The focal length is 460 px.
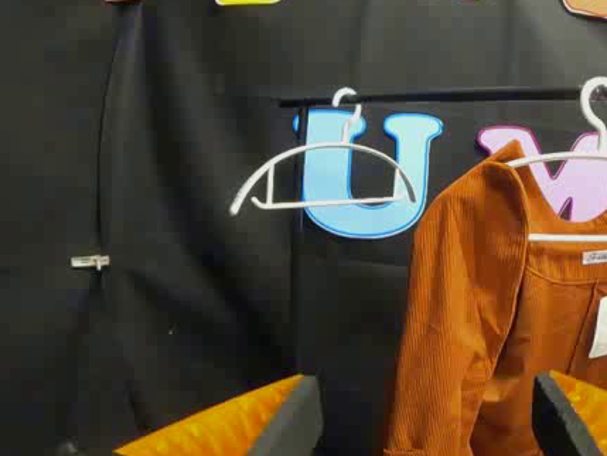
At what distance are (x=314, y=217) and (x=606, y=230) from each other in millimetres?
617

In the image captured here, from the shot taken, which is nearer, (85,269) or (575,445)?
(575,445)

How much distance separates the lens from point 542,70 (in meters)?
0.814

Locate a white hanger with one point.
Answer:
(594, 160)

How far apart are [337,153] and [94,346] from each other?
0.832 metres

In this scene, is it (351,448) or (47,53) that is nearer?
(47,53)

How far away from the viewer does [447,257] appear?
412mm

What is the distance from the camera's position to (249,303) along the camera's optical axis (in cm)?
105.1

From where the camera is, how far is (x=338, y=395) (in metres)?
1.014

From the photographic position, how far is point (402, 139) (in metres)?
0.913

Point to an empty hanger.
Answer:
[321,170]

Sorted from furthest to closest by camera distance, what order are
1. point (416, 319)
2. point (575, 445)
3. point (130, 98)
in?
1. point (130, 98)
2. point (416, 319)
3. point (575, 445)

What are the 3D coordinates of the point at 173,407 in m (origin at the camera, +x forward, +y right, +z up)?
(1.149, -0.393, -0.567)

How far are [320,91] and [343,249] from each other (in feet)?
1.286

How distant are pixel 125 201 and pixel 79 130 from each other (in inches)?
8.77

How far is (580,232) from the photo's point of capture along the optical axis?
46.5 centimetres

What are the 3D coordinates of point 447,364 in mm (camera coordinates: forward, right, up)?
(430, 138, -164)

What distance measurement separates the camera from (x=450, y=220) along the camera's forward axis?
408 mm

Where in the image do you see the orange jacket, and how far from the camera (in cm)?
(514, 364), 47.2 cm

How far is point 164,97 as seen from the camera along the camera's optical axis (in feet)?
3.355
